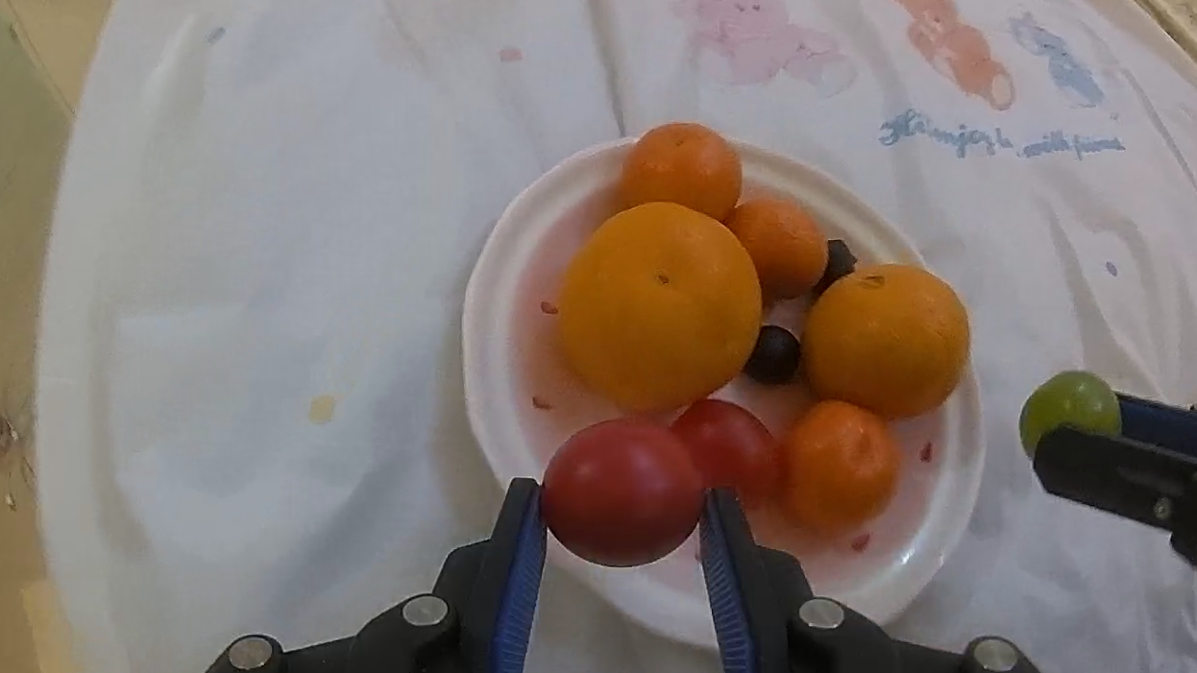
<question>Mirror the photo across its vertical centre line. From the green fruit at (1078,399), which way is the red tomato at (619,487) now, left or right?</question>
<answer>right</answer>
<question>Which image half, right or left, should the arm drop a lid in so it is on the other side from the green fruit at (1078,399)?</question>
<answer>left</answer>
